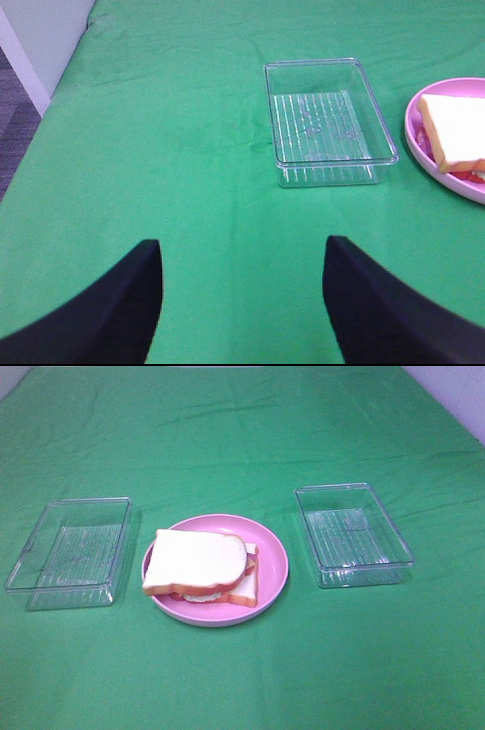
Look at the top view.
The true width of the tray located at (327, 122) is 0.14 m.
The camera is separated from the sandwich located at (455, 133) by 0.43 m.
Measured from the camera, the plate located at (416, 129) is 0.48 m away.
